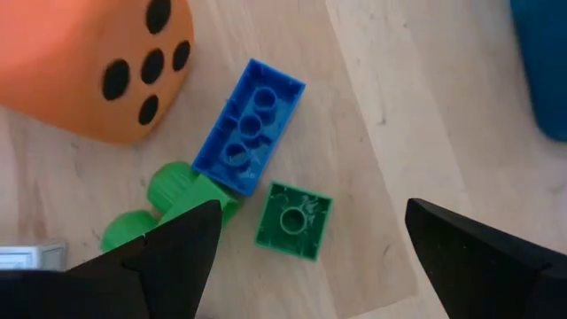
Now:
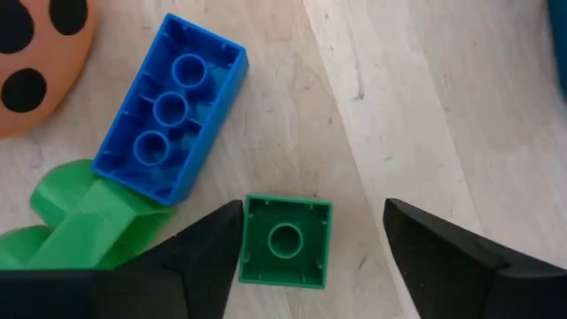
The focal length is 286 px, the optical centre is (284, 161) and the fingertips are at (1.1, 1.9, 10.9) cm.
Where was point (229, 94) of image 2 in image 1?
[290, 116]
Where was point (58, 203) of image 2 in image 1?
[168, 191]
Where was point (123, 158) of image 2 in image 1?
[212, 161]
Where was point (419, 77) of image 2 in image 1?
[428, 109]
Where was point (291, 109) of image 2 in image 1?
[331, 129]
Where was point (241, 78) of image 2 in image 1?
[298, 105]
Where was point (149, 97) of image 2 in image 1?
[234, 117]
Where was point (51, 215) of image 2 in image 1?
[164, 200]
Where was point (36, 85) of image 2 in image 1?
[154, 106]
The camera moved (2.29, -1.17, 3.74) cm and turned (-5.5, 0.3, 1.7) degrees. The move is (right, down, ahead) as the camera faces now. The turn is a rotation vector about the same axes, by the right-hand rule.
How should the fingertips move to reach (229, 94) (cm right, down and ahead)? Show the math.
Match in image 1: (290, 116)
Lens distortion: small
With the camera's turn undone = (290, 116) rotated by (5.5, -0.3, -1.7) degrees = (287, 87)
Parallax in x = 287 − 229 = 58 px
Pixels from centre = 287 − 284 = 3 px
Depth = (focal length × move right − pixels from centre × move ahead) ÷ parallax = (286 × 2.29 − 3 × 3.74) ÷ 58 = (654.94 − 11.22) ÷ 58 = 643.72 ÷ 58 = 11.1 cm
Right of the camera = (x − centre x) × depth ÷ focal length = (229 − 284) × 11.1 ÷ 286 = -2.1 cm
Down from the camera = (y − centre y) × depth ÷ focal length = (94 − 161) × 11.1 ÷ 286 = -2.6 cm
Offset = (right, down, depth) − fingertips = (-2.1, -2.6, 11.1) − (1.1, 1.9, 10.9) = (-3.2, -4.5, 0.2) cm
Between the fingers? no
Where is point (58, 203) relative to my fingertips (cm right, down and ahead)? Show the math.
Match in image 1: (168, 191)
Lens distortion: small
With the camera's turn undone = (168, 191) rotated by (5.5, -0.3, -1.7) degrees = (167, 167)
Parallax in x = 167 − 58 = 109 px
Pixels from centre = 167 − 284 = -117 px
Depth = (focal length × move right − pixels from centre × move ahead) ÷ parallax = (286 × 2.29 − (-117) × 3.74) ÷ 109 = (654.94 − (-437.58)) ÷ 109 = 1092.52 ÷ 109 = 10.0 cm
Right of the camera = (x − centre x) × depth ÷ focal length = (58 − 284) × 10.0 ÷ 286 = -7.9 cm
Down from the camera = (y − centre y) × depth ÷ focal length = (203 − 161) × 10.0 ÷ 286 = 1.5 cm
Offset = (right, down, depth) − fingertips = (-7.9, 1.5, 10.0) − (1.1, 1.9, 10.9) = (-9.0, -0.4, -0.9) cm
Between the fingers? no
